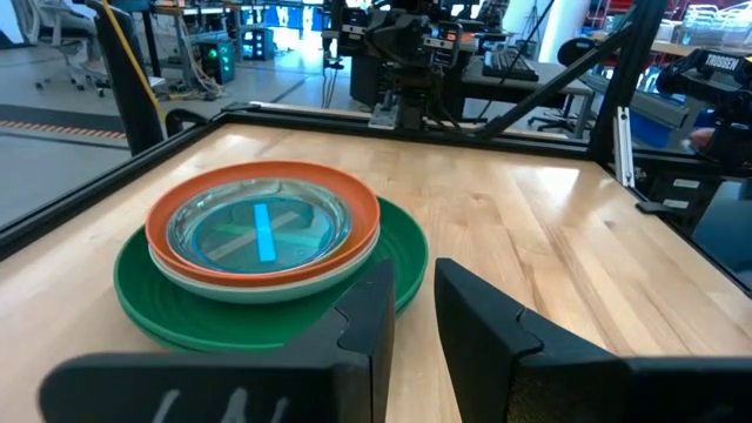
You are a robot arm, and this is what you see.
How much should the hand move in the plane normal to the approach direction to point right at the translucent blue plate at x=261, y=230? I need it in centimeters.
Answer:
Left by 11.8 centimetres / down by 7.5 centimetres.
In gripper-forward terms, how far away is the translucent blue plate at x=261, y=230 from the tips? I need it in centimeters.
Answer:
Roughly 22.3 centimetres.
